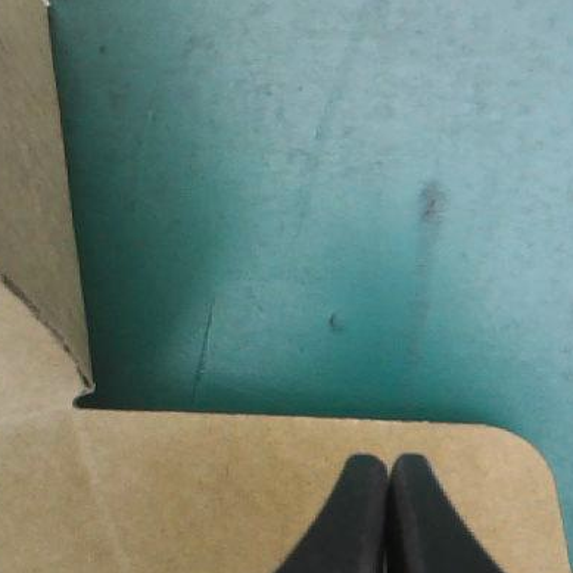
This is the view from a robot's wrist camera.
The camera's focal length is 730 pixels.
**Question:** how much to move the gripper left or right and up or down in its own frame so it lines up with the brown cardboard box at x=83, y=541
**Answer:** Aligning the claw with the brown cardboard box at x=83, y=541 in the gripper's own frame takes 0.068 metres left and 0.032 metres down.

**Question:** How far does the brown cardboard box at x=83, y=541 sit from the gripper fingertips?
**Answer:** Measured at the fingertips, my distance to the brown cardboard box is 0.082 metres.

